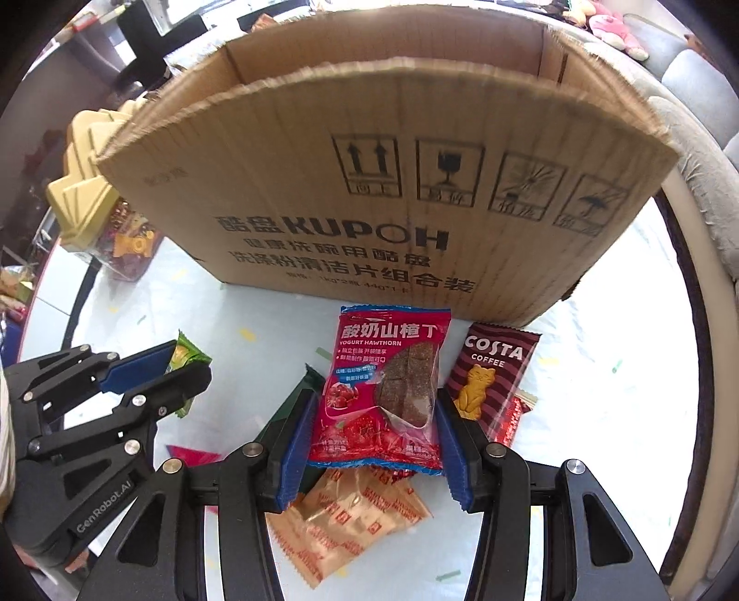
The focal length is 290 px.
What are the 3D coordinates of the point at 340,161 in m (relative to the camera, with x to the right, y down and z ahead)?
(-0.009, -0.043, 0.069)

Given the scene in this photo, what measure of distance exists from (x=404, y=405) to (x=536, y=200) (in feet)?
0.27

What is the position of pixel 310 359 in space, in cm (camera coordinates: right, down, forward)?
(-4.1, 2.7, 17.8)

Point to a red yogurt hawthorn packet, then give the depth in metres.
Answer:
[383, 383], 0.108 metres

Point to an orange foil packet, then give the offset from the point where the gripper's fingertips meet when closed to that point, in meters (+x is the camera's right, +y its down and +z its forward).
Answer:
(347,521), offset (-0.013, 0.061, -0.019)

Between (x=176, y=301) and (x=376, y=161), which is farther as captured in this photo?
(x=176, y=301)

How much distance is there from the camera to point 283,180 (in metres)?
0.08

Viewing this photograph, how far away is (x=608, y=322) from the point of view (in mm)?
155

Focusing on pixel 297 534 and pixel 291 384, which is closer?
pixel 297 534

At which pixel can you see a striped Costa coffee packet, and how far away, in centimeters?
[489,369], 14.3 centimeters

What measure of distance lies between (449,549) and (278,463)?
0.13 m

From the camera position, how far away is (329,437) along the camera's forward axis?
100 millimetres

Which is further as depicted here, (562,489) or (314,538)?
(314,538)

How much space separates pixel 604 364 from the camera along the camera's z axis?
5.76 inches

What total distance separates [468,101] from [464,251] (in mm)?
60

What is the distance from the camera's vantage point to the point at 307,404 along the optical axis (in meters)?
0.10

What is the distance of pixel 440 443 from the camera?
0.09 meters

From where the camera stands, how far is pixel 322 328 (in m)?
0.18

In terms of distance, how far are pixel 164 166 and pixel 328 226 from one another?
73 mm

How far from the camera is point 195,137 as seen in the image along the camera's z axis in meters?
0.06
